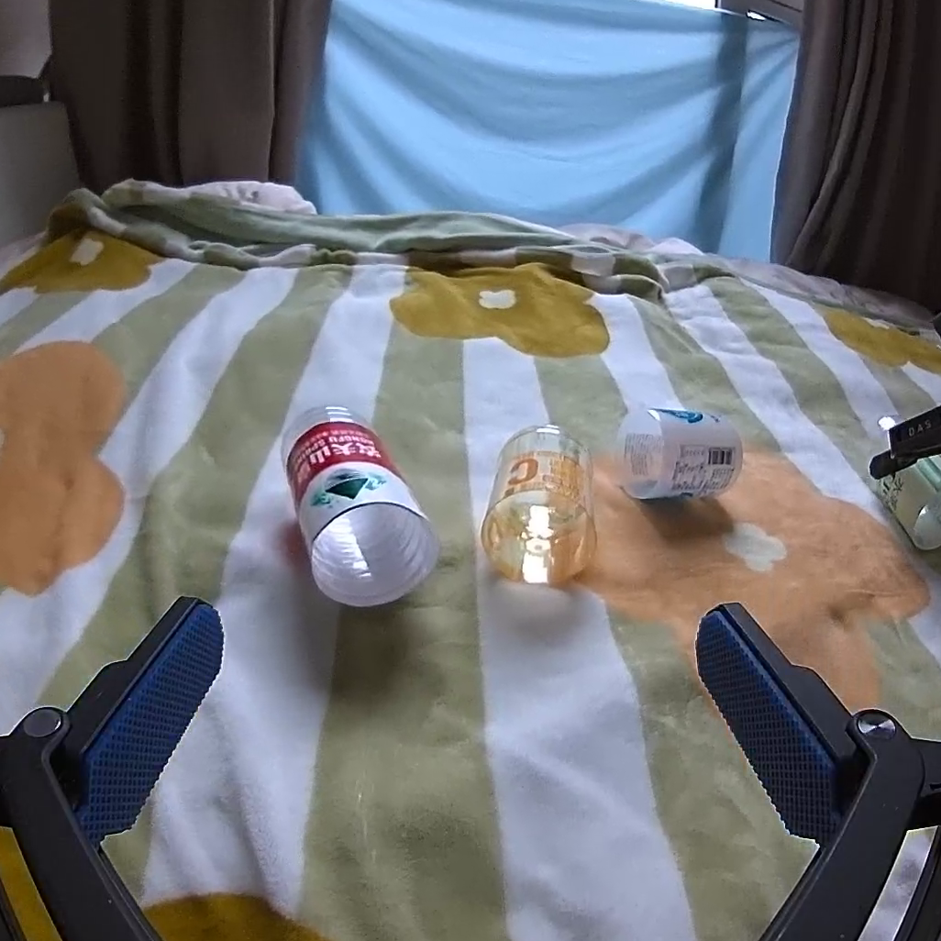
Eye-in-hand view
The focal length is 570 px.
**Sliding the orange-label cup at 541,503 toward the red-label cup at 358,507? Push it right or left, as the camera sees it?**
Left

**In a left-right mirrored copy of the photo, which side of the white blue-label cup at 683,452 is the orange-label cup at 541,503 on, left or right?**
Right

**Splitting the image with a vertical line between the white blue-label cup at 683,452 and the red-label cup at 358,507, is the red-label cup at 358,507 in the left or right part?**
Left

